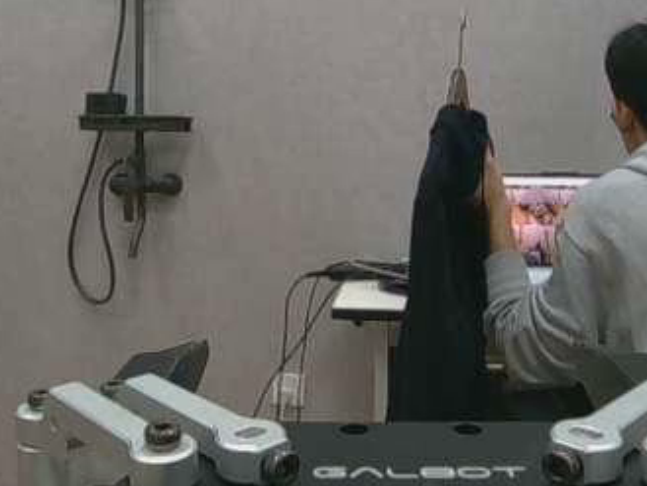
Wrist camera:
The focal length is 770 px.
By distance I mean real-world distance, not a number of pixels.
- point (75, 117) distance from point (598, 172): 141 centimeters.
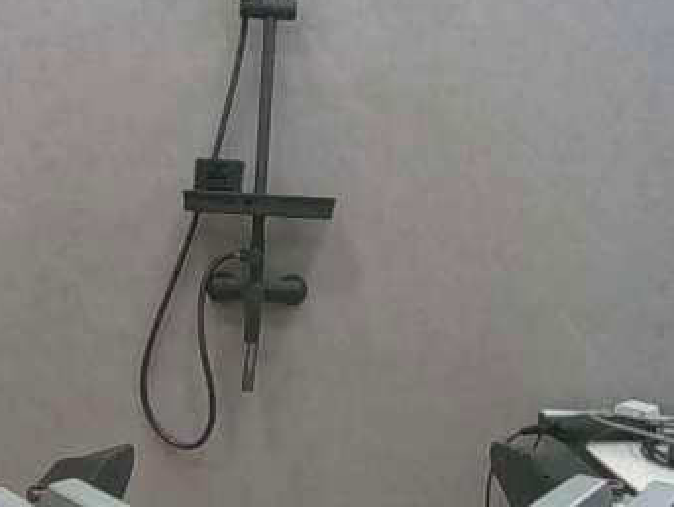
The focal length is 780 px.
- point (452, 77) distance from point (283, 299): 54 centimeters.
